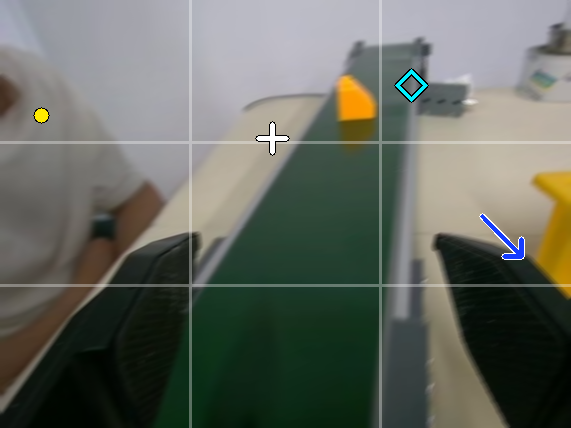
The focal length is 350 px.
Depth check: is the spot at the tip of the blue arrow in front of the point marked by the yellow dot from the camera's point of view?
Yes.
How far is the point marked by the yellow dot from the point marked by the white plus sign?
31.7 centimeters.
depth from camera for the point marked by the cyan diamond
39.2 centimeters.
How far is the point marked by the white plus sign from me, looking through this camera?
49.6 centimeters.
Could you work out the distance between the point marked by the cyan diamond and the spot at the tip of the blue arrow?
36.3 centimeters.
